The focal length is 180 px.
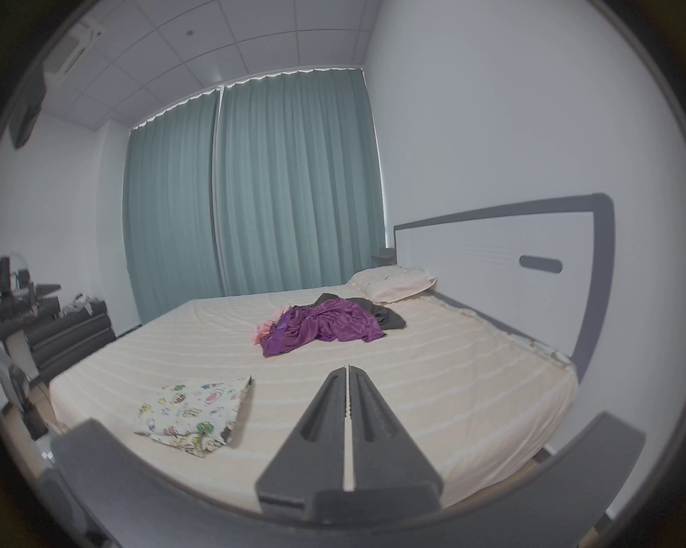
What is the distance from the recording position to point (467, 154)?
2.060 feet

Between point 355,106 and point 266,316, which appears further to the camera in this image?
point 355,106

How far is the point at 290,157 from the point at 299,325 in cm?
170.9

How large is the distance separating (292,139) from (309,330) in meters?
1.892

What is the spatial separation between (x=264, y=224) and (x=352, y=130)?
4.433 feet

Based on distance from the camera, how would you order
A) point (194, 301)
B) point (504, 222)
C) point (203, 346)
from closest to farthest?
point (504, 222) < point (203, 346) < point (194, 301)

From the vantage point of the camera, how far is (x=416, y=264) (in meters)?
1.248

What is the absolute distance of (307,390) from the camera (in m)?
0.435

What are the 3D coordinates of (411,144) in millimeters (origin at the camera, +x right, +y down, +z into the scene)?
(478, -908, 1081)

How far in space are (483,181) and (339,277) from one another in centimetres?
151.9

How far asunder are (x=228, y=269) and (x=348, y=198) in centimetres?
144.7

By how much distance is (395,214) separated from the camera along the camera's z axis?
1560mm

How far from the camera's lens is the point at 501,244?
1.761 ft

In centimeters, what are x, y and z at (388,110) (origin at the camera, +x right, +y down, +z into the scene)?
(40.9, -145.3, 126.6)

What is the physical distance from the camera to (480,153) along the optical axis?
0.557 m

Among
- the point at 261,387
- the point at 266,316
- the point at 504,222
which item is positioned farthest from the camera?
the point at 266,316

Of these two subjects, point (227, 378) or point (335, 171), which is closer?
point (227, 378)

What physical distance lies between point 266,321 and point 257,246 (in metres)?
1.106

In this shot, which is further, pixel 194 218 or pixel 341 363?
pixel 194 218

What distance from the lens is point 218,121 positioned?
1435 millimetres

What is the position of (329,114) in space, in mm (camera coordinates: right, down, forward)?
(-142, -1722, 1594)

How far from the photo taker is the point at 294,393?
424 millimetres

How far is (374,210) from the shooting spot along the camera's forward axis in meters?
1.856
